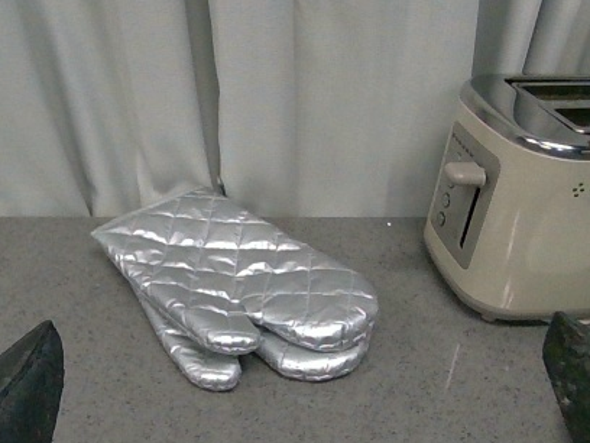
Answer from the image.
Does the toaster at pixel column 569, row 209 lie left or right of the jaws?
right
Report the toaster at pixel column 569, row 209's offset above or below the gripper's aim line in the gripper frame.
down by 14.3cm
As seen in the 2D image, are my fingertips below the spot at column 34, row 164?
yes
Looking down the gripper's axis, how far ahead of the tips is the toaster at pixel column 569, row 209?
31.5cm
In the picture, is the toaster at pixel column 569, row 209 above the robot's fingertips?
yes
